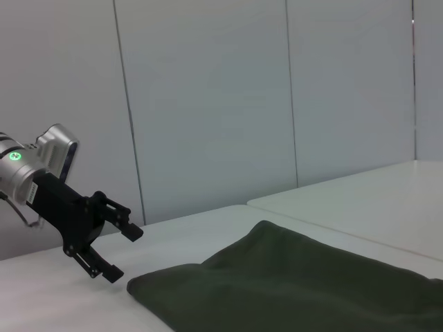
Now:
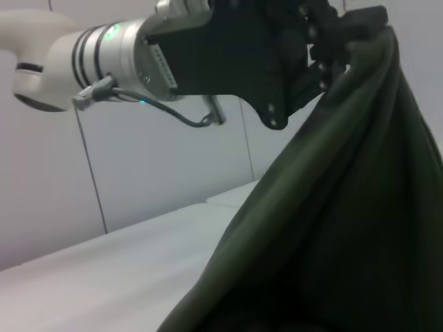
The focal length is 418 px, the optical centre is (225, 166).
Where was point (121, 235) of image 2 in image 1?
[159, 228]
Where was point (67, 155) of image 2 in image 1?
[115, 143]
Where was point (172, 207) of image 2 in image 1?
[211, 205]
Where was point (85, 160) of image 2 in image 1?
[132, 149]
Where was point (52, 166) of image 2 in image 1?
[99, 152]
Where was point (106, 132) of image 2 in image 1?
[154, 124]
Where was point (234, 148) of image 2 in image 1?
[280, 152]
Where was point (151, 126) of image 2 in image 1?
[199, 122]
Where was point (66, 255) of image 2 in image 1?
[103, 242]
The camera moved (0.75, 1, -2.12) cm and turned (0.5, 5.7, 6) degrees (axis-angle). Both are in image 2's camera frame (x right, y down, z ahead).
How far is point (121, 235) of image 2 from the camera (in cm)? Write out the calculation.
Match in image 1: (159, 228)
Lens distortion: small
With the camera's turn undone = (159, 228) rotated by (-0.5, -5.7, -6) degrees = (123, 242)
Shift in y = 242 - 235 = 7 px, too small to triangulate
Depth by eye ≈ 80.1 cm
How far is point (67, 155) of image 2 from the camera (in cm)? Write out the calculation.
Match in image 1: (115, 143)
Lens distortion: small
With the camera's turn undone = (115, 143) rotated by (-0.5, -5.7, -6) degrees = (68, 160)
Shift in y = 160 - 155 = 5 px, too small to triangulate
Depth by eye ≈ 84.7 cm
